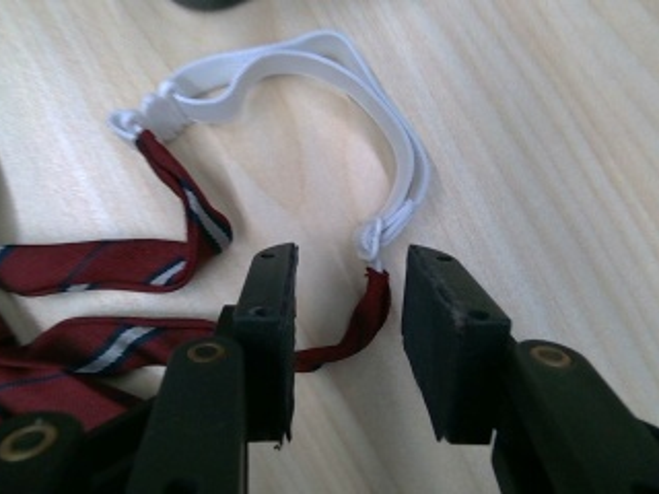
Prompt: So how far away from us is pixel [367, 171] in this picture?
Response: 124 mm.

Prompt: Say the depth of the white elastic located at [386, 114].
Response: 123 mm.

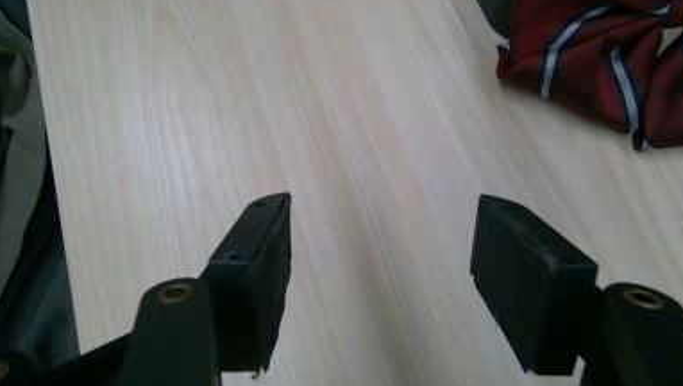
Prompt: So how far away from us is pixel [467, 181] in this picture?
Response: 178 mm.

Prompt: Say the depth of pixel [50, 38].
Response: 206 mm.

